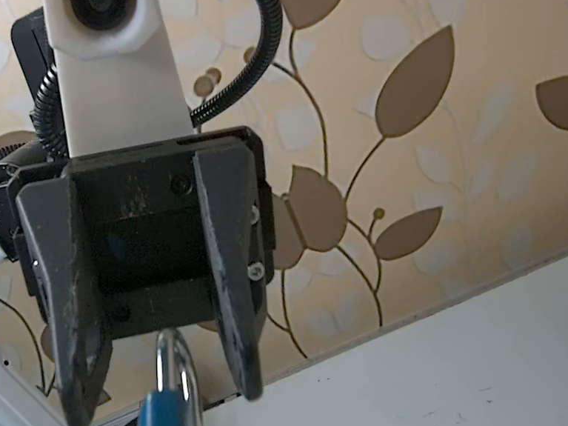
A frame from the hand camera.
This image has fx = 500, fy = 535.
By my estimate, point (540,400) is 61.3 centimeters from the camera.
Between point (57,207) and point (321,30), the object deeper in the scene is point (321,30).
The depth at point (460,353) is 70.0 centimeters.
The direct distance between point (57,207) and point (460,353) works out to 63.6 centimeters.
